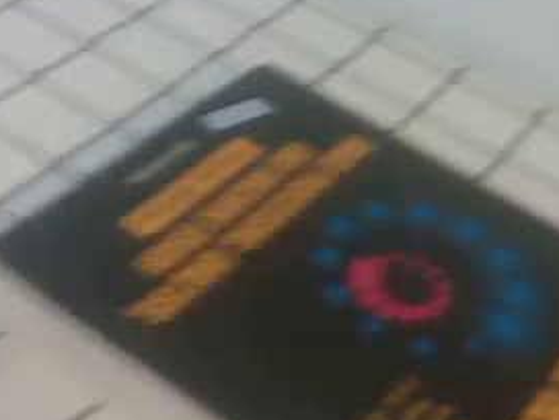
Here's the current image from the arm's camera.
Work out how much farther the point at (126, 66) lies from the camera than the point at (200, 163) does.
A. 9.8 centimetres
B. 13.8 centimetres
A. 9.8 centimetres

Can you tell how far the point at (514, 328) is from the camera?
A. 46.7 centimetres
B. 24.7 centimetres
A. 46.7 centimetres

depth from camera for the point at (153, 165)
A. 50.2 centimetres
B. 95.1 centimetres
A. 50.2 centimetres

How far away from the viewer does the point at (438, 266) sit?
A. 29.5 centimetres
B. 48.6 centimetres
C. 80.0 centimetres
B. 48.6 centimetres

Calculate the distance from the point at (200, 163) to the point at (126, 66).
A. 34.9 centimetres
B. 17.0 centimetres
C. 24.3 centimetres
D. 11.8 centimetres
D. 11.8 centimetres

Tell me the distance between the camera and the point at (264, 23).
A. 33.3 centimetres
B. 46.6 centimetres
C. 65.4 centimetres
D. 91.6 centimetres
C. 65.4 centimetres

Is the point at (245, 7) nearer than 27 centimetres to the camera or not?
A. Yes
B. No
B. No

